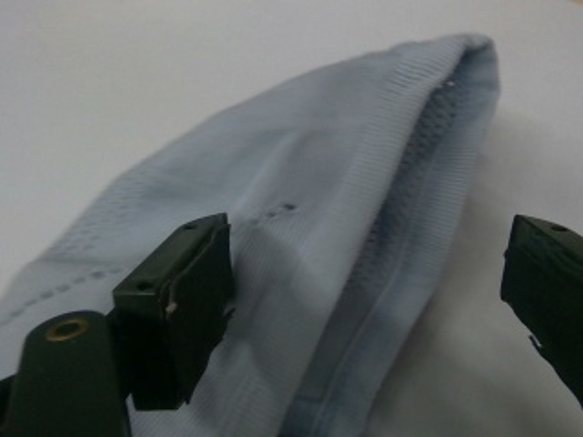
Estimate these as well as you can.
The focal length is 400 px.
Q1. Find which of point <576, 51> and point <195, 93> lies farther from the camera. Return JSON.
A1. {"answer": "point <195, 93>"}

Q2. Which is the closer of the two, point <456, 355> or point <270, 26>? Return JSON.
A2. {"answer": "point <456, 355>"}

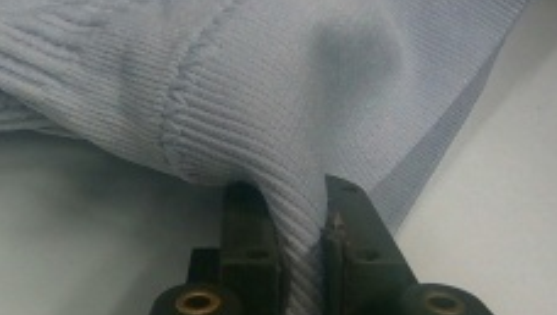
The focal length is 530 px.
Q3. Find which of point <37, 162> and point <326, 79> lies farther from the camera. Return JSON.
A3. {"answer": "point <37, 162>"}

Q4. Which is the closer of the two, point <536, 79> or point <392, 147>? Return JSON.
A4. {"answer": "point <392, 147>"}

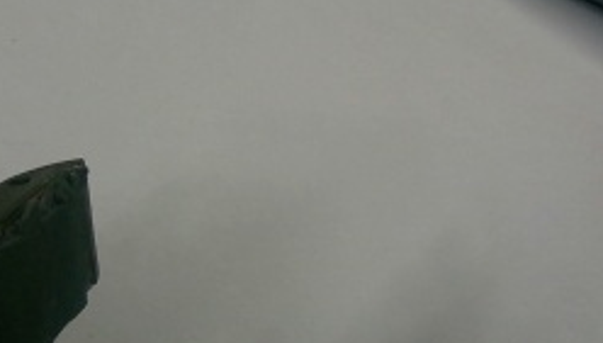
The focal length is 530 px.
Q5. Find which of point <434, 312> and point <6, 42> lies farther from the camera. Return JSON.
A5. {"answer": "point <6, 42>"}

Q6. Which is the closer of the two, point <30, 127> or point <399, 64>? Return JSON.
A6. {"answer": "point <30, 127>"}

